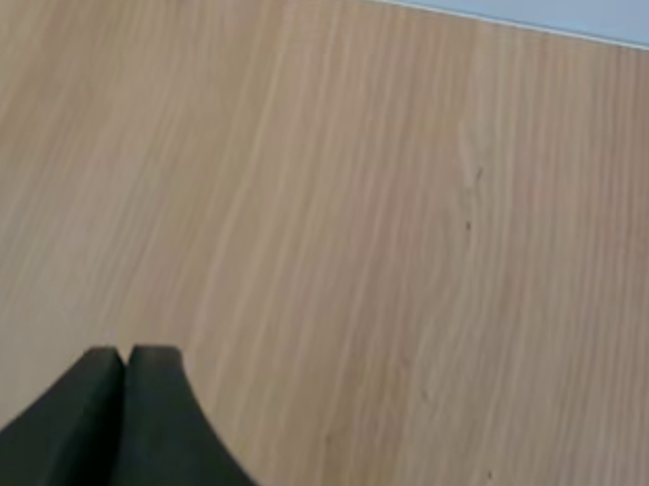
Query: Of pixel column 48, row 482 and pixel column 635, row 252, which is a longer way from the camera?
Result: Pixel column 635, row 252.
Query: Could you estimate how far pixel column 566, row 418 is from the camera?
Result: 0.286 m.
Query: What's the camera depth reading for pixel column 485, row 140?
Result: 0.324 m.
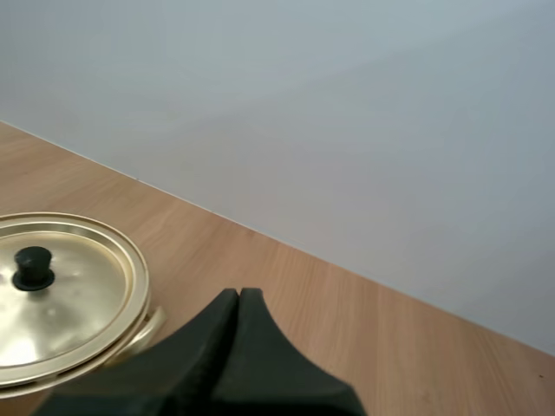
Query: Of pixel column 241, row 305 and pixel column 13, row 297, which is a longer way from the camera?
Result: Pixel column 13, row 297.
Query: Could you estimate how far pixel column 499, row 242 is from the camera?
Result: 0.438 m.
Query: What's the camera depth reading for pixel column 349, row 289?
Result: 0.488 m.
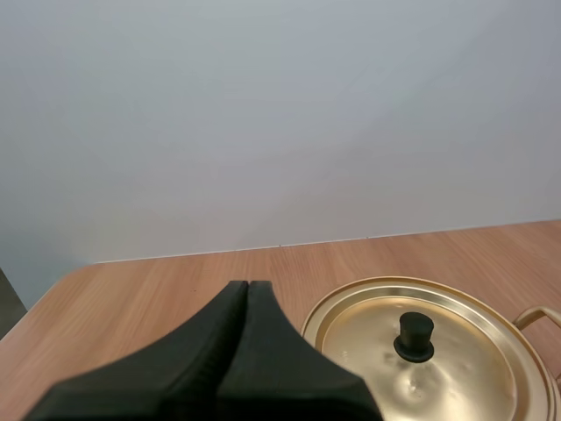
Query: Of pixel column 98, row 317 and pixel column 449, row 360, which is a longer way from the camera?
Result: Pixel column 98, row 317.
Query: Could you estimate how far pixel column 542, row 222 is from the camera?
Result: 0.519 m.
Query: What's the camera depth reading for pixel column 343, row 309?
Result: 0.289 m.
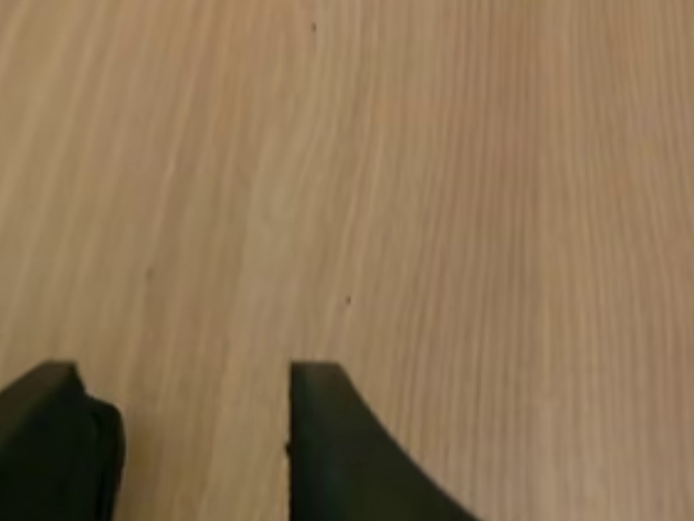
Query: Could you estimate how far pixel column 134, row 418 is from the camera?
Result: 0.236 m.
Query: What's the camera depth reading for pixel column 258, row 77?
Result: 0.278 m.
